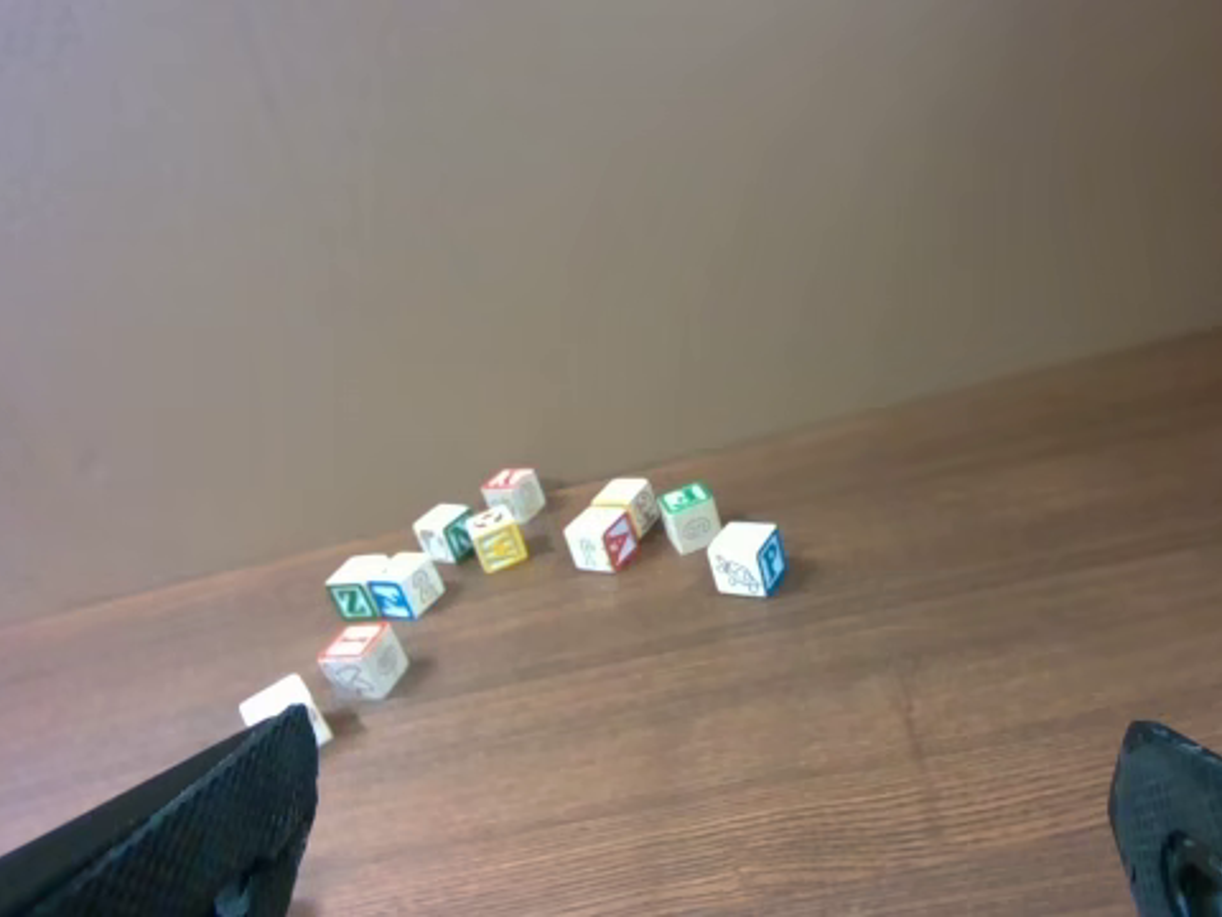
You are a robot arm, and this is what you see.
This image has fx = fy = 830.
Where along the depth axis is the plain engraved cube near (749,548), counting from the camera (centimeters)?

The camera is 44.6 cm from the plain engraved cube near (749,548).

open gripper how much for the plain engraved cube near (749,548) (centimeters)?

About 4.2 cm across.

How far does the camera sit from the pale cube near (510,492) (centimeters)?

About 59.8 cm.

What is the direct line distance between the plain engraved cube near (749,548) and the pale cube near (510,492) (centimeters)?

Close to 22.7 cm.

